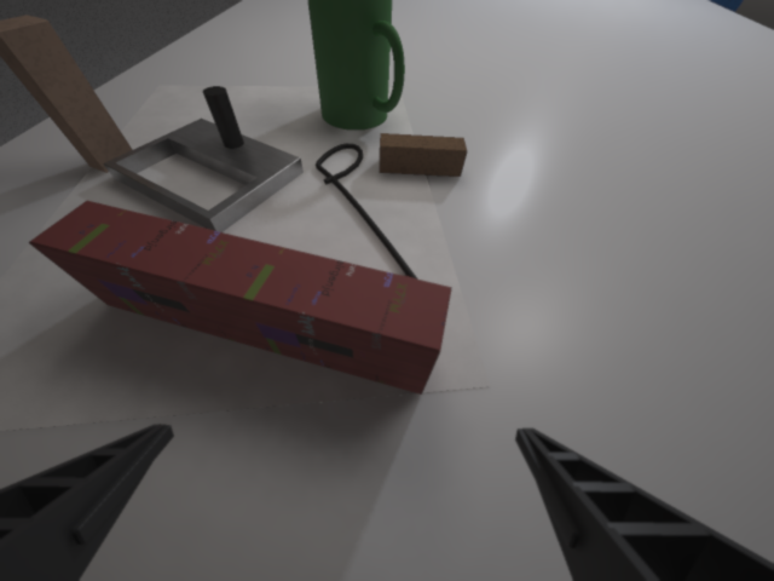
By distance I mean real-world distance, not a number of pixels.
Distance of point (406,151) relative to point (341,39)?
11.4 centimetres.
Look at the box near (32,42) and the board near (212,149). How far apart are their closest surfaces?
1.3 centimetres.
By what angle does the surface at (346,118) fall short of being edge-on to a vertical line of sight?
0 deg.
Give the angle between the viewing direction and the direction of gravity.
36 deg.
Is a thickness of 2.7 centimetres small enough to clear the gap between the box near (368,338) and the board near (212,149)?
Yes.
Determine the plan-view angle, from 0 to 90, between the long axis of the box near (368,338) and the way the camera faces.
78 deg.
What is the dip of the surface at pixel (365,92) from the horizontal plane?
90 deg.
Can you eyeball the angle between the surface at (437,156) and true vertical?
1 deg.
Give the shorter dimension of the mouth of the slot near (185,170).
4.9 centimetres.
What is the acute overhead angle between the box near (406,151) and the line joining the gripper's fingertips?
1 deg.
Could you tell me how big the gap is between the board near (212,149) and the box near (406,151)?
6.9 centimetres.
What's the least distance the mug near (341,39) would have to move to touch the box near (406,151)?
4.1 centimetres.
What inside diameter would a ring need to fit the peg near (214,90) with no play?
1.8 centimetres.
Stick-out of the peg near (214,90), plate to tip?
4.3 centimetres.
